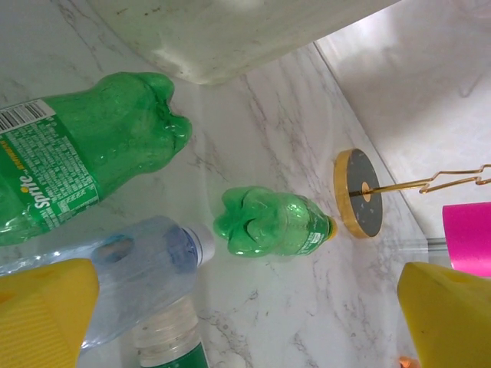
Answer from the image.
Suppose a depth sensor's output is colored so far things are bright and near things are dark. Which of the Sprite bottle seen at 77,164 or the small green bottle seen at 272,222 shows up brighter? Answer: the small green bottle
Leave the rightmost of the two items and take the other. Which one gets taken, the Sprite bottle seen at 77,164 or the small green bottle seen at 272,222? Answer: the Sprite bottle
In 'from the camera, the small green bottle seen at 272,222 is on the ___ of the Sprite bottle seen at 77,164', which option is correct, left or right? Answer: right
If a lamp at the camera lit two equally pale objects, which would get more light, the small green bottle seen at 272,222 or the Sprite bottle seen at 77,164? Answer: the Sprite bottle
